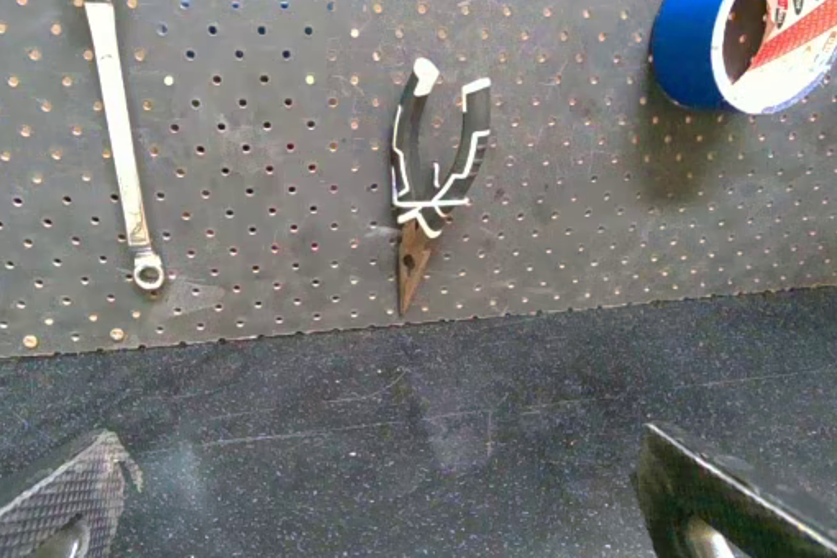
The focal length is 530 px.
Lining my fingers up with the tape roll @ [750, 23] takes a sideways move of 9 inches to the right.
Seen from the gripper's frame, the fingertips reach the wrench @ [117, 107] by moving 6 inches to the left, 1 inch up and 8 inches forward.
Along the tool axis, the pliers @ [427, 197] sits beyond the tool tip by 10 inches.
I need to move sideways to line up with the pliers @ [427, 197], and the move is 1 inch to the right.
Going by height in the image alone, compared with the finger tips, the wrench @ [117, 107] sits higher.
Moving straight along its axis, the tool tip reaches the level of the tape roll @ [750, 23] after 12 inches.
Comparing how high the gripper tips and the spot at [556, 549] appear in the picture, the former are higher.
